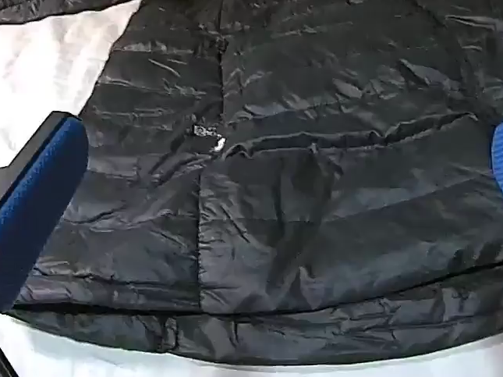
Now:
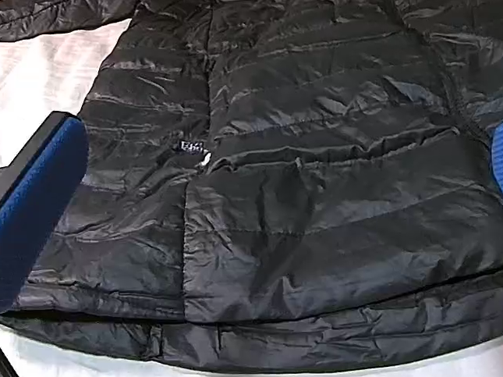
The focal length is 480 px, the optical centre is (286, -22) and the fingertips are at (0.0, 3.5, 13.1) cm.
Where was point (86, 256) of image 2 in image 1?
[100, 247]
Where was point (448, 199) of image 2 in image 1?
[466, 187]
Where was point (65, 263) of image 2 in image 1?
[78, 254]
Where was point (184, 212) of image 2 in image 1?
[199, 201]
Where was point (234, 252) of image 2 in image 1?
[250, 242]
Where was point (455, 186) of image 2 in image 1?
[474, 174]
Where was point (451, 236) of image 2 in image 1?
[470, 225]
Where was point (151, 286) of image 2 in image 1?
[167, 277]
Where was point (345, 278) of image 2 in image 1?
[363, 268]
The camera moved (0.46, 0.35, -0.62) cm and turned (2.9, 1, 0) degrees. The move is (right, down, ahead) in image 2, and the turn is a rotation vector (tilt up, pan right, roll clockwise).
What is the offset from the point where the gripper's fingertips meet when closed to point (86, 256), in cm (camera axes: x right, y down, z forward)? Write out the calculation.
Match in image 1: (100, 247)
Lens distortion: too large to triangulate
Depth by eye ≈ 18.5 cm
Right of the camera ≈ -9.5 cm
Down from the camera ≈ 13.2 cm
Offset = (right, down, depth) - fingertips = (-9.5, 13.2, 18.5) - (0.0, 3.5, 13.1) = (-9.5, 9.7, 5.4) cm
Would closing now pinch that exact spot? no
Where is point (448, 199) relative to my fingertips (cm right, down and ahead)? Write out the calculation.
Match in image 1: (466, 187)
Lens distortion: large, but it mostly cancels out here
Without the rotation = (466, 187) rotated by (-2.9, -1, 0) degrees = (461, 215)
Shift in y = 215 - 199 = 16 px
Pixels from centre = 215 - (-22) = 237 px
Depth = (focal length · move down - pixels from centre · move ahead) / shift = (480 · 0.35 - 237 · (-0.62)) / 16 = (168 - (-146.94)) / 16 = 314.94 / 16 = 19.7 cm
Right of the camera ≈ 7.5 cm
Down from the camera ≈ 10.3 cm
Offset = (right, down, depth) - fingertips = (7.5, 10.3, 19.7) - (0.0, 3.5, 13.1) = (7.5, 6.8, 6.6) cm
Would closing now pinch that exact spot? no
